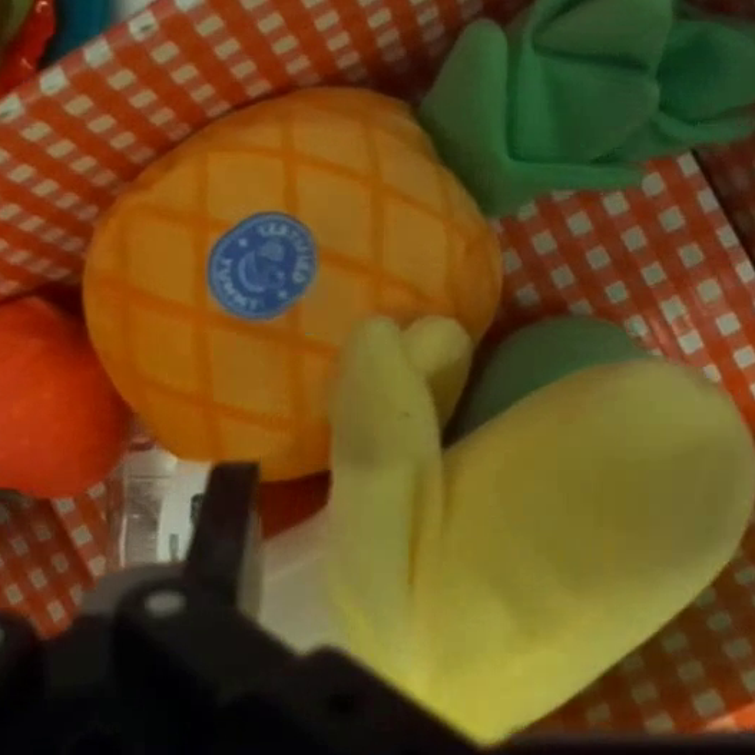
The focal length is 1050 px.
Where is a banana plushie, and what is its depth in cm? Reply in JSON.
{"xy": [522, 543], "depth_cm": 18.4}
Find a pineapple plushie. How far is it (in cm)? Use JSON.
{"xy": [300, 228], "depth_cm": 21.6}
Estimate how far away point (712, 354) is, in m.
0.284
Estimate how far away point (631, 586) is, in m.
0.184
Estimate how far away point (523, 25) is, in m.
0.233
